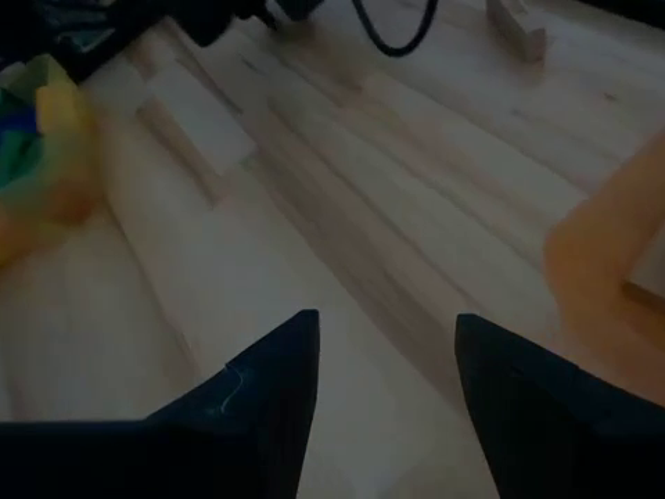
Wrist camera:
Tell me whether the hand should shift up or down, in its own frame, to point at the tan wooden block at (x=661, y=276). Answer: down
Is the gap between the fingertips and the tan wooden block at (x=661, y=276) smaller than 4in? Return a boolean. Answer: false
